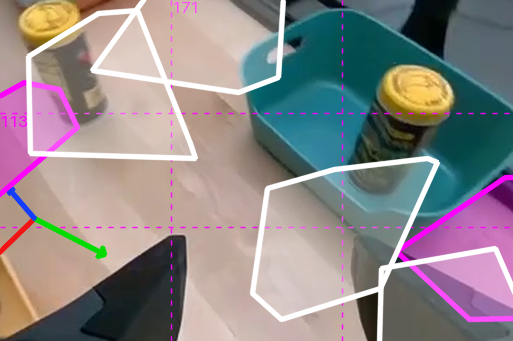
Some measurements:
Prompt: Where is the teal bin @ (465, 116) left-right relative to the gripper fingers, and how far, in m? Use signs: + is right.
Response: 0.188

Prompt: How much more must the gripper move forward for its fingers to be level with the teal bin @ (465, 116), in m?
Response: 0.261

